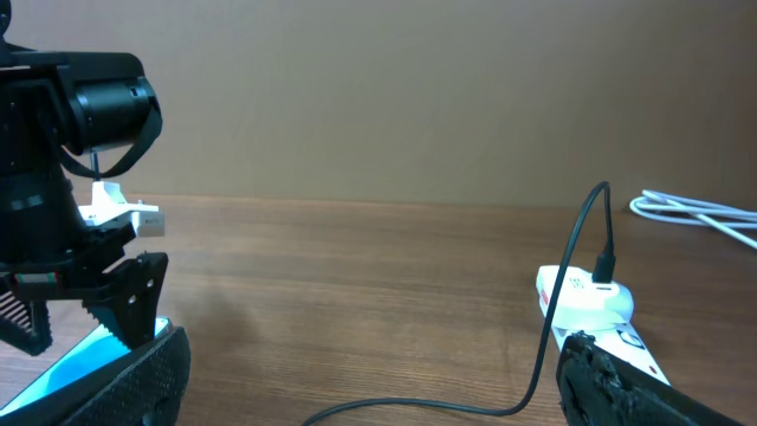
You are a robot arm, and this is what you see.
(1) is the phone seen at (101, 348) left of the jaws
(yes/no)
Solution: yes
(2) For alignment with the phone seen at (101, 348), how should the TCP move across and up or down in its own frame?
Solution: 24.4 centimeters left, 17.9 centimeters down
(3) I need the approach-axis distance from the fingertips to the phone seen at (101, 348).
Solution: around 18.3 centimeters
